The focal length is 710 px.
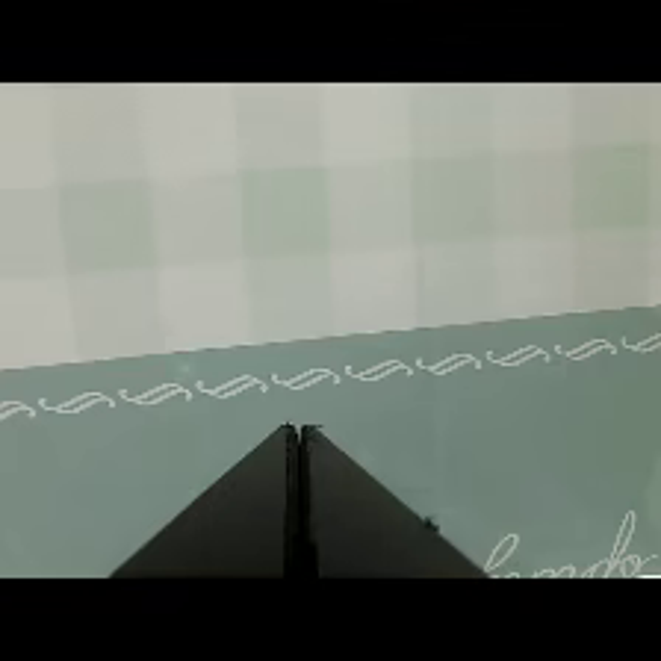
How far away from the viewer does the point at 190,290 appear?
0.32m

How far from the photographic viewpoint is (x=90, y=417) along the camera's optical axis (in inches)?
12.76

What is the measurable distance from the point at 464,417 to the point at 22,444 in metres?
0.21

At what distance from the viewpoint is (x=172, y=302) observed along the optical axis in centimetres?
32.1

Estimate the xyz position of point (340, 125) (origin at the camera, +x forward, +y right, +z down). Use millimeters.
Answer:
(319, 15, -98)

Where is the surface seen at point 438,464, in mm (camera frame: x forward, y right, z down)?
(350, 64, 61)

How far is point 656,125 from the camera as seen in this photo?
1.108 feet

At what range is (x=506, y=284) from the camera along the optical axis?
34.0 cm

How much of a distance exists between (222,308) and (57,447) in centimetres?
9.9

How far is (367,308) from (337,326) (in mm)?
16

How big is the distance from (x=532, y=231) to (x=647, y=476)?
143mm

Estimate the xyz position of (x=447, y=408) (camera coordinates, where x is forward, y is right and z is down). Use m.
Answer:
(0.346, 0.068, 0.033)

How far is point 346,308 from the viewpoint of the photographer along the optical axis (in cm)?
33.2

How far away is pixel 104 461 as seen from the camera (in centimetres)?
32.8

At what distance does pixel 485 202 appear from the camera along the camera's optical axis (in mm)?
333

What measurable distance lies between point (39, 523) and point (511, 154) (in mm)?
279

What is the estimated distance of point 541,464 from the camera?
35.7 centimetres

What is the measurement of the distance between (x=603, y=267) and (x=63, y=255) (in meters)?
0.25
